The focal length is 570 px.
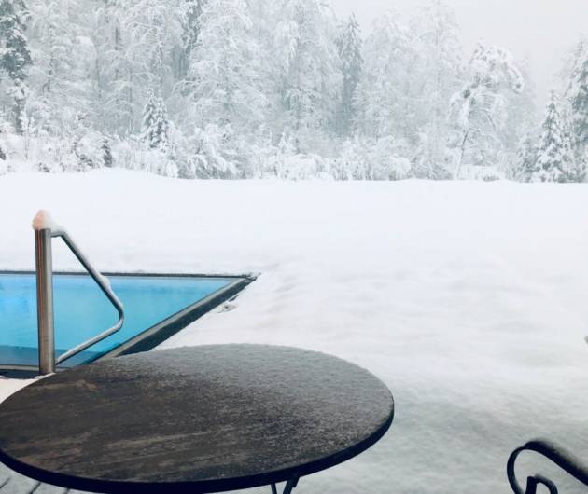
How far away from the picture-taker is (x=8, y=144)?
11.1 meters

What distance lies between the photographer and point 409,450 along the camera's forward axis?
157 centimetres

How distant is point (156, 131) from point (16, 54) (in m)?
4.25

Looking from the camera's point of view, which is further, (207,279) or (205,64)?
(205,64)

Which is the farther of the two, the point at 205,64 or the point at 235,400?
the point at 205,64

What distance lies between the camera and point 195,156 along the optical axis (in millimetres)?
15062

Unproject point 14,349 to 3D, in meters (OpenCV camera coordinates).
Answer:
(-1.64, 0.60, 3.33)

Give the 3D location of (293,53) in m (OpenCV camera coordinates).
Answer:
(-0.01, -6.16, 18.08)

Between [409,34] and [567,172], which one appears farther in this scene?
[409,34]

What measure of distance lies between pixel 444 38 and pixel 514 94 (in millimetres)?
3276

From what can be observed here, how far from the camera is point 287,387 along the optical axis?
100 cm

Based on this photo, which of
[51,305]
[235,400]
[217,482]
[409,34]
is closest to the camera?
[217,482]

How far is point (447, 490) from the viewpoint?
4.51 ft

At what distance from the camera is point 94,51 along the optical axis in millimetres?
16938

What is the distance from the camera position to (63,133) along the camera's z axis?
12.0 meters

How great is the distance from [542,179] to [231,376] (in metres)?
17.2

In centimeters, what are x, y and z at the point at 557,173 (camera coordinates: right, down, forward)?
(757, -210, 1631)

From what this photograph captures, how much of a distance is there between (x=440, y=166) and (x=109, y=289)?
17.6 meters

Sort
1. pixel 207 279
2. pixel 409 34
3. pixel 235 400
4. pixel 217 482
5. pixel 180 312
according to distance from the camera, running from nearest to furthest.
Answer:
pixel 217 482, pixel 235 400, pixel 180 312, pixel 207 279, pixel 409 34

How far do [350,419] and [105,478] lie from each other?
1.18ft

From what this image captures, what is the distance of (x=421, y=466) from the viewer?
1485 millimetres

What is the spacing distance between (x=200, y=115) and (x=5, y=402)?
671 inches

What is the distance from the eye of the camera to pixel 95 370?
1102 mm
